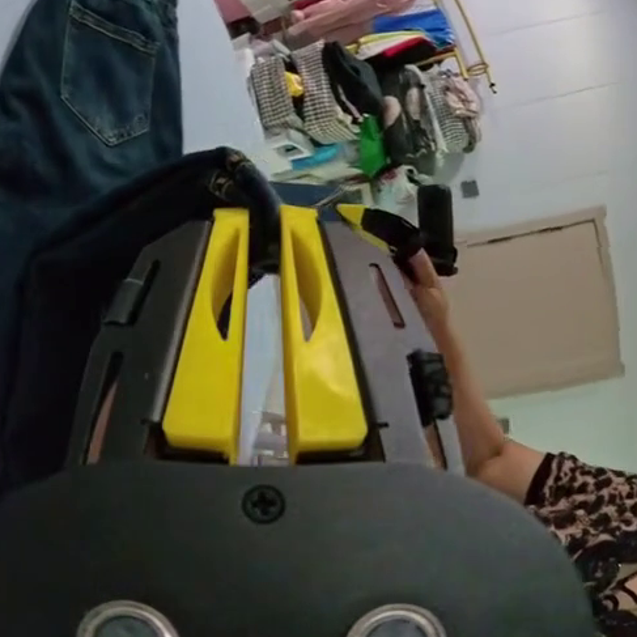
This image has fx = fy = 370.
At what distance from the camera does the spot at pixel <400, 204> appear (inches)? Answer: about 78.2 in
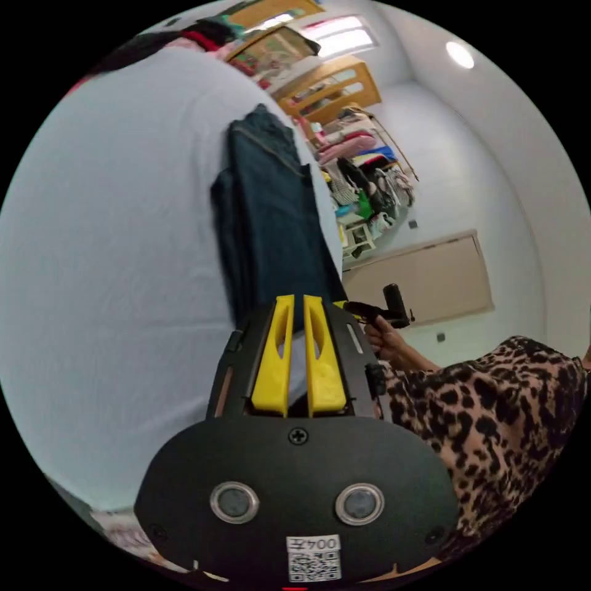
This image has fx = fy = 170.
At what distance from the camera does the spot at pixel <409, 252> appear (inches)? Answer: about 75.3 in
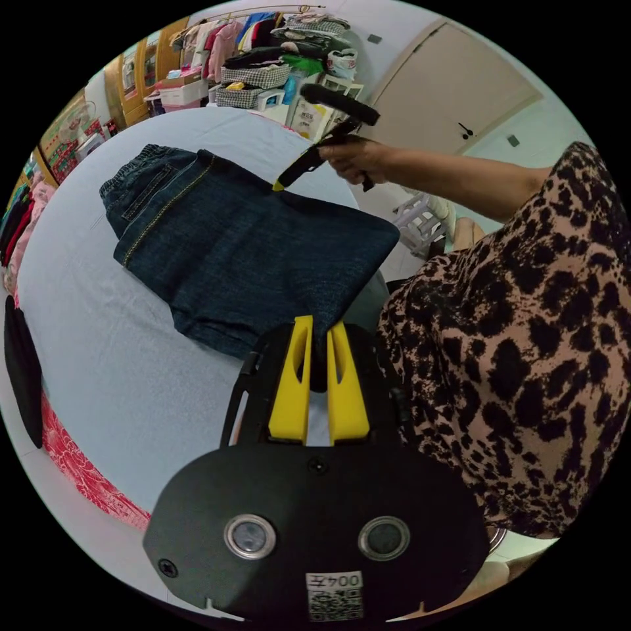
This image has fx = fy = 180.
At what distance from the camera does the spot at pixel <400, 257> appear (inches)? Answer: about 60.3 in
